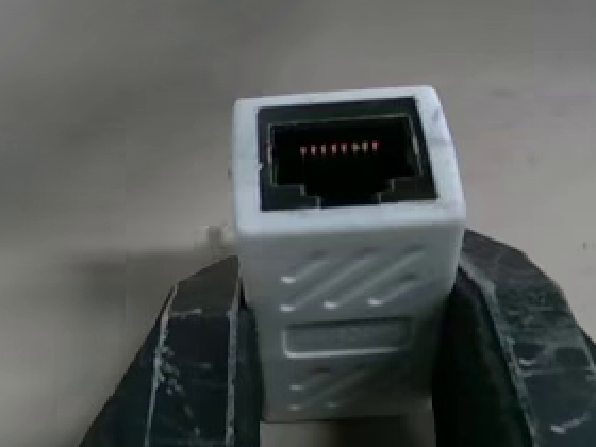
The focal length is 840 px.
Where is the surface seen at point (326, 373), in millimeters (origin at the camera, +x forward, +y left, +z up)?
(89, -3, -16)

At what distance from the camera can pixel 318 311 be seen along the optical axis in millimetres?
82

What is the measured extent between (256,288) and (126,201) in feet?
0.13

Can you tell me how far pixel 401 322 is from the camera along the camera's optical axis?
3.29 inches

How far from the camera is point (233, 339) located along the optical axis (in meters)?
0.08

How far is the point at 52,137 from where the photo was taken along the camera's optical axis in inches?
4.79

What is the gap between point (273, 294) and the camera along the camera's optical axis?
80mm

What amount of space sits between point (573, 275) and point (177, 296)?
0.05 metres

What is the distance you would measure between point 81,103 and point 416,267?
6.9 centimetres

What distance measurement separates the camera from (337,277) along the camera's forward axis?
0.258 feet

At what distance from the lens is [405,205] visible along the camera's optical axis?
7.6 centimetres

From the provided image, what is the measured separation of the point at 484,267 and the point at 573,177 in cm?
4.2

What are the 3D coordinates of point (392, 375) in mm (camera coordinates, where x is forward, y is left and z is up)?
(90, -10, -16)

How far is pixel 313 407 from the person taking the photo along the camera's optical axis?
0.305 feet

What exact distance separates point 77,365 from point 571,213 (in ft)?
0.22

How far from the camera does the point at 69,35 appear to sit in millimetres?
137

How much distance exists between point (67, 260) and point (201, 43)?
47 mm

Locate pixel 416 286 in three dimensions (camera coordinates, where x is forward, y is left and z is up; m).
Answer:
(0.080, -0.011, -0.006)
